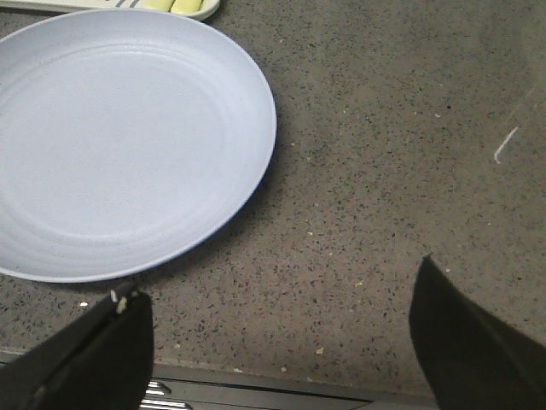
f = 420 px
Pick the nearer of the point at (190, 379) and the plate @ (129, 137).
Looking at the point at (190, 379) and the plate @ (129, 137), the camera sits closer to the point at (190, 379).
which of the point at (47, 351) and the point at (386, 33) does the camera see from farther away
Looking at the point at (47, 351) and the point at (386, 33), the one further back is the point at (386, 33).
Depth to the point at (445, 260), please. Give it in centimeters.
From the lens, the point at (445, 260) is about 26.6 centimetres away.
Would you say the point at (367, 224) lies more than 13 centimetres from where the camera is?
yes
